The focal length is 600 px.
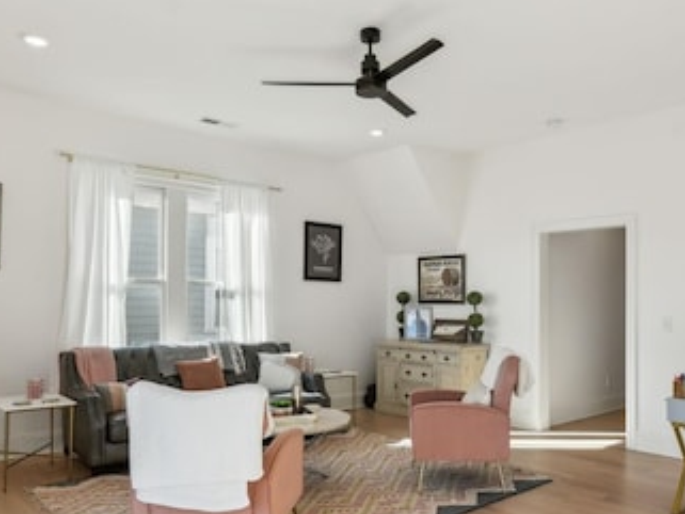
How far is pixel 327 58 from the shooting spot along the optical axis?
14.1ft

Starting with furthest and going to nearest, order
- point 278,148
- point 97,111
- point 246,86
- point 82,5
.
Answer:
1. point 278,148
2. point 97,111
3. point 246,86
4. point 82,5

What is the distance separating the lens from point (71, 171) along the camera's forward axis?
5.58 meters

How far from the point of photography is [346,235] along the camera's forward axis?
7.56 meters

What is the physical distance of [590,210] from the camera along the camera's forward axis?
571cm

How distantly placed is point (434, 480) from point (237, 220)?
3453 millimetres

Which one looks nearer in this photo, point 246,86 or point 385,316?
point 246,86

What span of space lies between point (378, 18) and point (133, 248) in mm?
3429

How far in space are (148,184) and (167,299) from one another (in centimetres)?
113

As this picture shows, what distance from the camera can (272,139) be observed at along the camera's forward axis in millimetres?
6469

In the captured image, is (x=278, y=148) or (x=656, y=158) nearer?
(x=656, y=158)

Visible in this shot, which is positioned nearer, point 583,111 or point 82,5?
point 82,5

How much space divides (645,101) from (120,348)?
4981 millimetres

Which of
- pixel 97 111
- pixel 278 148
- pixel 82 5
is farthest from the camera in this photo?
pixel 278 148

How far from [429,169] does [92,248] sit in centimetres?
349

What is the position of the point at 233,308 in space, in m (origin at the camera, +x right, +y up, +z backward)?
(-1.11, -0.56, -6.34)

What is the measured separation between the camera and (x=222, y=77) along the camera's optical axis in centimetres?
473

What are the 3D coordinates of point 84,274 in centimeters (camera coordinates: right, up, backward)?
(-225, -17, -546)

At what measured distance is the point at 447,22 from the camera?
369cm

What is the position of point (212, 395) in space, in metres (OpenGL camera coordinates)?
(-0.57, -0.62, -2.66)

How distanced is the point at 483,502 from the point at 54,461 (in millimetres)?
3522

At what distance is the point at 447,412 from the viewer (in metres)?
4.13

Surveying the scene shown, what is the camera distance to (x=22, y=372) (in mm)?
5208
